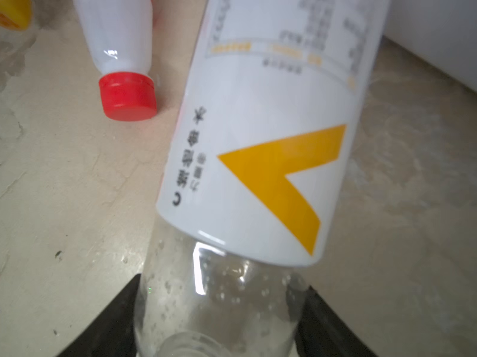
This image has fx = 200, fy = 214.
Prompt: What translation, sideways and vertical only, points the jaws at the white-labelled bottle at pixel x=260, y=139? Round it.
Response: The offset is 1 centimetre right and 7 centimetres up.

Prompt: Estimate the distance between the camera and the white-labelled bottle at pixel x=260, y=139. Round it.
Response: 6 centimetres, roughly.

